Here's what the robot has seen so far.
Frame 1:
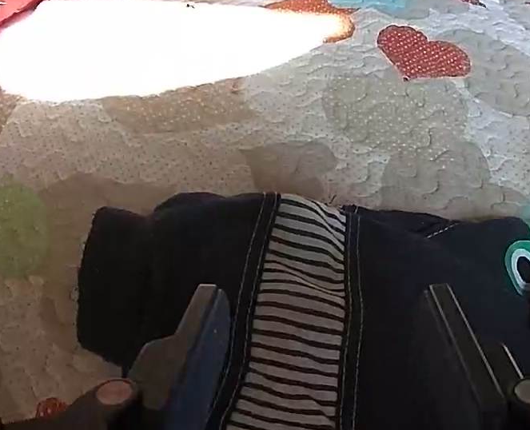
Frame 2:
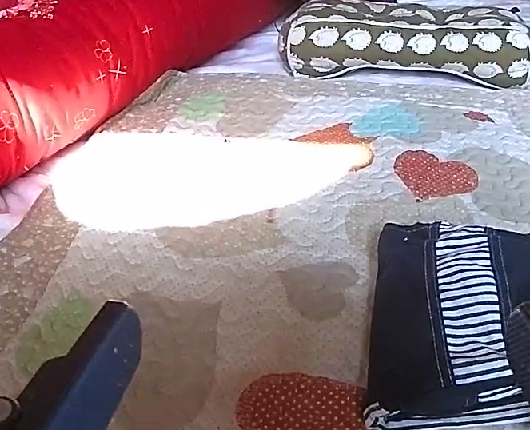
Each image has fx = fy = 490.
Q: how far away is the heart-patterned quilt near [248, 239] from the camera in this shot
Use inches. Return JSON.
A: {"answer_in": 16.9}
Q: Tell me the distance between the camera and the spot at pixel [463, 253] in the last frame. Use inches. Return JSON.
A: {"answer_in": 11.8}
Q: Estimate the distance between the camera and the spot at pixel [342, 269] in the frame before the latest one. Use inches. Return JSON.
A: {"answer_in": 9.0}
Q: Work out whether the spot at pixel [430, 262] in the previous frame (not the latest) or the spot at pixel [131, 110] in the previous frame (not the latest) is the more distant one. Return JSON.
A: {"answer": "spot at pixel [131, 110] in the previous frame (not the latest)"}
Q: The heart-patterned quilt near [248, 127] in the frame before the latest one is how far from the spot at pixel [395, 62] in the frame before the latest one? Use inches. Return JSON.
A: {"answer_in": 5.9}
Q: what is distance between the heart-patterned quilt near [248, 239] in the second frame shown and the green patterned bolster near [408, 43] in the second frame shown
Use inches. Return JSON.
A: {"answer_in": 17.4}
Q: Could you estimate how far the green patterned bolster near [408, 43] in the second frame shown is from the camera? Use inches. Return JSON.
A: {"answer_in": 27.0}
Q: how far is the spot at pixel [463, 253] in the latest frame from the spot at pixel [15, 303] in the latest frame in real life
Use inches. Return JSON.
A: {"answer_in": 13.8}
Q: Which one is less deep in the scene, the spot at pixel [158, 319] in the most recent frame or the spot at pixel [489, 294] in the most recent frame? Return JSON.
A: {"answer": "spot at pixel [489, 294] in the most recent frame"}
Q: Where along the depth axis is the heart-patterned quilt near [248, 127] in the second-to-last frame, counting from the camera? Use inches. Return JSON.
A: {"answer_in": 13.7}
